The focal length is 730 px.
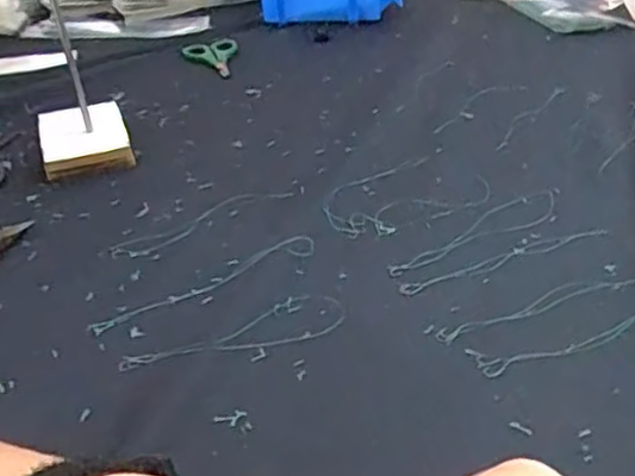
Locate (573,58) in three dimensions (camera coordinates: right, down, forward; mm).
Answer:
(281, -197, 776)

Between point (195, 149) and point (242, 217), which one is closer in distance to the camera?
point (242, 217)

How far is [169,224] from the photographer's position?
1.764 ft

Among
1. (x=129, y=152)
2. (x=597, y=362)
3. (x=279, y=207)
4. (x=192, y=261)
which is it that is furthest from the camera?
(x=129, y=152)

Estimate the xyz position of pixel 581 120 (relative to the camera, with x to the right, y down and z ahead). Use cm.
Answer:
(24.4, -10.8, 65.3)

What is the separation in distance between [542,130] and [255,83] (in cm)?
28.9

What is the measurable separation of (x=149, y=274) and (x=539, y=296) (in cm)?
25.4

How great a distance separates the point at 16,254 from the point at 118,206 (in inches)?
3.25

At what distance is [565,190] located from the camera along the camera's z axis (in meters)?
0.55

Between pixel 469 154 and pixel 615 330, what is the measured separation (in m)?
0.23

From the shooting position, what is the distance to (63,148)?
2.018ft

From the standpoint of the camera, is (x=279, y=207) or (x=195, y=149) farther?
(x=195, y=149)

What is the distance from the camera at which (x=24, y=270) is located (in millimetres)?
497

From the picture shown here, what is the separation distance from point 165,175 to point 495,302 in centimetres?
28.9

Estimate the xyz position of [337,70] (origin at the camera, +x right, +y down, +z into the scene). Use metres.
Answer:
(0.022, -0.181, 0.780)

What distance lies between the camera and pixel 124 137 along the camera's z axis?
0.63 meters

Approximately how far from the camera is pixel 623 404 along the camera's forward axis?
0.37 m

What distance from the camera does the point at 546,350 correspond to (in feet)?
1.35

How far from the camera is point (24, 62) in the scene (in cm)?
81.9

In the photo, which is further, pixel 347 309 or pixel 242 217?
pixel 242 217

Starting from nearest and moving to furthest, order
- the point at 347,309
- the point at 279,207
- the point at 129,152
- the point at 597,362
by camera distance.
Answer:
the point at 597,362 → the point at 347,309 → the point at 279,207 → the point at 129,152

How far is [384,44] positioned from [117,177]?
382 millimetres

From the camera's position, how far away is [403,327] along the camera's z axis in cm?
43.4
